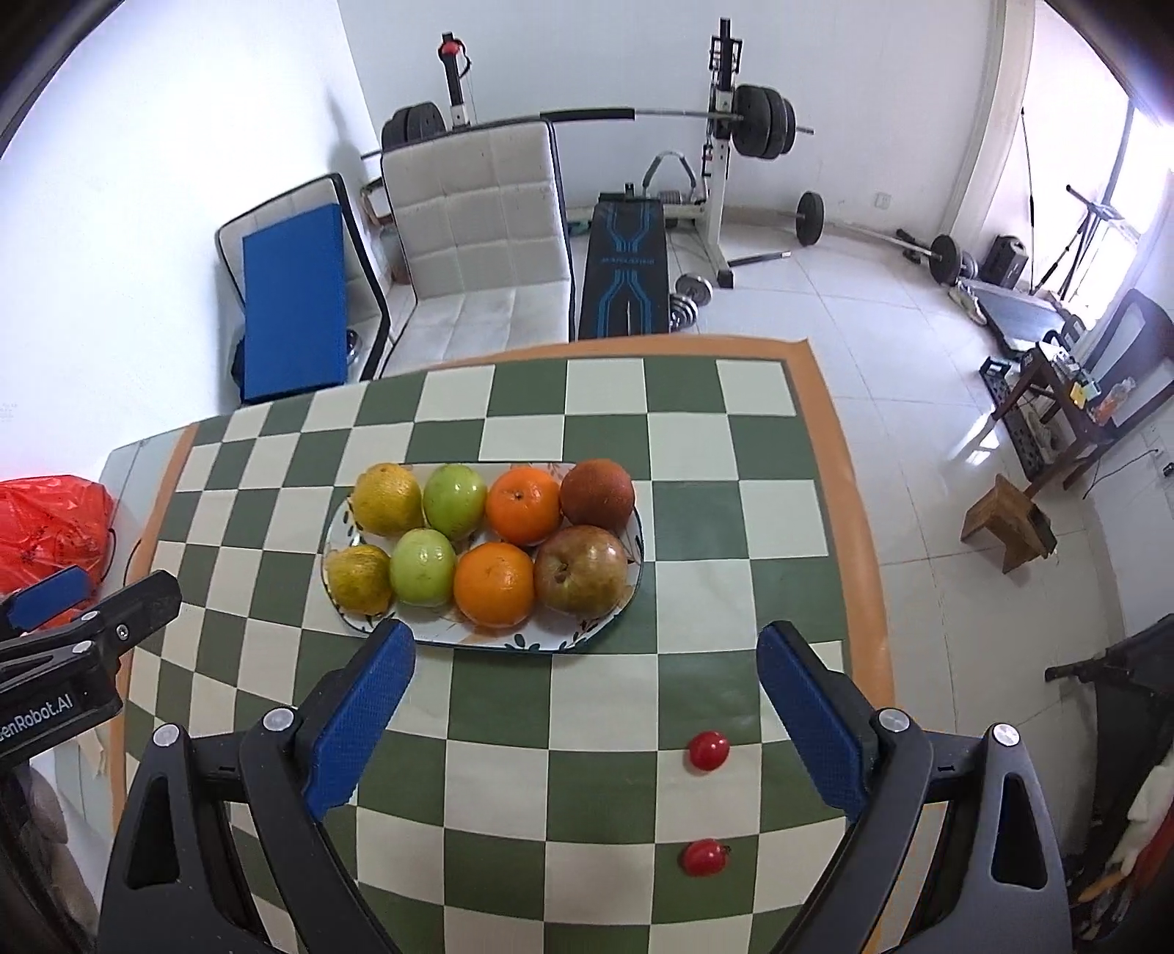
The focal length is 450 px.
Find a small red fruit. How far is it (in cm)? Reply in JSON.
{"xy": [703, 859], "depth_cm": 23.5}
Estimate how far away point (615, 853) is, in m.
0.26
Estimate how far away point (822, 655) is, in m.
0.31
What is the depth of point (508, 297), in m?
1.01
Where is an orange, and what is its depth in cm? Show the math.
Pixel: (495, 574)
Edge pixels: (494, 541), (494, 626)
Span in pixels = 626 − 541 = 85 px
Actual span ≈ 6.1 cm
Depth = focal length × actual span ÷ span in pixels = 450 × 6.1 ÷ 85 = 32.3 cm
